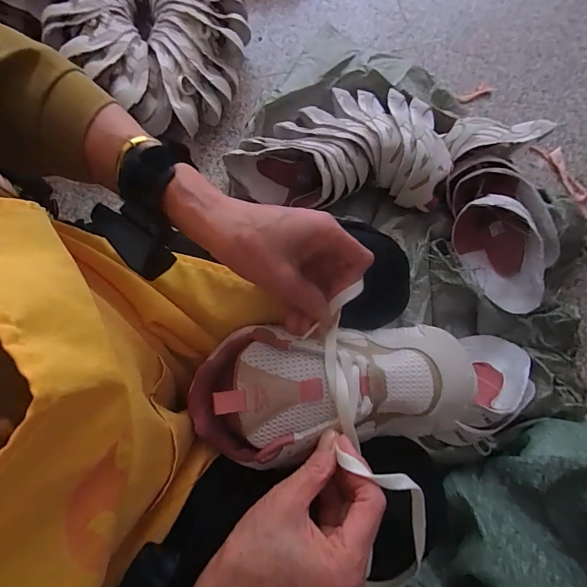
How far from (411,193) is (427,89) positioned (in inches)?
9.28

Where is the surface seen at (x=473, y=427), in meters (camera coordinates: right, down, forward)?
(0.273, 0.203, 0.576)

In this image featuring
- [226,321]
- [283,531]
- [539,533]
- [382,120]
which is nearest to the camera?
[283,531]

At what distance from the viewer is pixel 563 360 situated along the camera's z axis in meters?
0.659

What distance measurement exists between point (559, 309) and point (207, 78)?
0.760m

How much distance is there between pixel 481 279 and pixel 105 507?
64.6cm

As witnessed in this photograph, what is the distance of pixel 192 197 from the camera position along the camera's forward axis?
0.772 feet

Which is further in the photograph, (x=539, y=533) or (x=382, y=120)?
(x=382, y=120)

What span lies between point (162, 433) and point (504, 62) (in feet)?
3.112

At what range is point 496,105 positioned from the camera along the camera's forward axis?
0.772 meters

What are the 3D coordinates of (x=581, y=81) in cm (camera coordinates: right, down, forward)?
(59.4, -43.8, 77.6)

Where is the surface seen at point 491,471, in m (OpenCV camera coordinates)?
(0.311, 0.278, 0.597)

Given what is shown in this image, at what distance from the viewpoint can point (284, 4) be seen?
81.3 cm

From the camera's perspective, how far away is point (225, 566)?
238 millimetres

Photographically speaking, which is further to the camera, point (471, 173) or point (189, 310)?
point (471, 173)

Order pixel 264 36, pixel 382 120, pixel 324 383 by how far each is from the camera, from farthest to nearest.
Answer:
pixel 264 36 > pixel 382 120 > pixel 324 383

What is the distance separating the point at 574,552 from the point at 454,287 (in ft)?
1.325

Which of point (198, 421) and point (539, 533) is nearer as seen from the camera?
point (198, 421)

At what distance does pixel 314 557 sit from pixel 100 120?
0.986ft

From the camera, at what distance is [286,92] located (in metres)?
0.706

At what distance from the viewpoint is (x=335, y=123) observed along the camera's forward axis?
2.148ft

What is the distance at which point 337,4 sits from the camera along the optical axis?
819 millimetres

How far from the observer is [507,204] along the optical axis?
62.1 centimetres
